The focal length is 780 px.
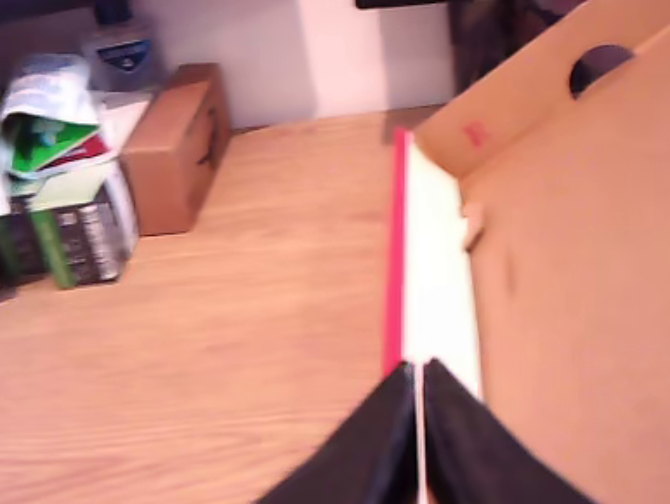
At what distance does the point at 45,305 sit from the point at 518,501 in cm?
37.0

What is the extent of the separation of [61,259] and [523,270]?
23.5cm

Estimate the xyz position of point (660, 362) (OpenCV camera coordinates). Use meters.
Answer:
(0.101, 0.034, 0.238)

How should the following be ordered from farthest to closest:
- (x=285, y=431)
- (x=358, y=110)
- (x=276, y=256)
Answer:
(x=358, y=110) → (x=276, y=256) → (x=285, y=431)

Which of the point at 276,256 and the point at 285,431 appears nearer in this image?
the point at 285,431

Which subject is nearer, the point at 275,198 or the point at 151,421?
the point at 151,421

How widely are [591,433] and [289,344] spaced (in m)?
0.155

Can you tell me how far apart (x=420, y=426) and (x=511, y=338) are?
19.7 centimetres

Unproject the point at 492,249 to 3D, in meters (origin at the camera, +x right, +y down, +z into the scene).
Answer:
(0.074, -0.001, 0.363)

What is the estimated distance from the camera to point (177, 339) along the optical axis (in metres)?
0.375

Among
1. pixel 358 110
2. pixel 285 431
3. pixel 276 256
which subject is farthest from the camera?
pixel 358 110

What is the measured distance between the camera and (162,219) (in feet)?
1.499

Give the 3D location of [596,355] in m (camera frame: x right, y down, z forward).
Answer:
(0.088, 0.035, 0.262)

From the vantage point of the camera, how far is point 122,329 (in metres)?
0.388

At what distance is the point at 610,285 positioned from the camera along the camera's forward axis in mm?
281

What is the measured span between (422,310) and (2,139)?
0.827 ft

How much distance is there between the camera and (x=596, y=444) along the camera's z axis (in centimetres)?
23.6

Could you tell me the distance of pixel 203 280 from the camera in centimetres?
41.6

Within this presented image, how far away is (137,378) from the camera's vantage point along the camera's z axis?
1.162 ft

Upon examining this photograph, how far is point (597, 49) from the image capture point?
0.412 metres

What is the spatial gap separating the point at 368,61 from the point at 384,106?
0.037m

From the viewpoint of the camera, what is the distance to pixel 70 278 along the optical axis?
1.386 feet
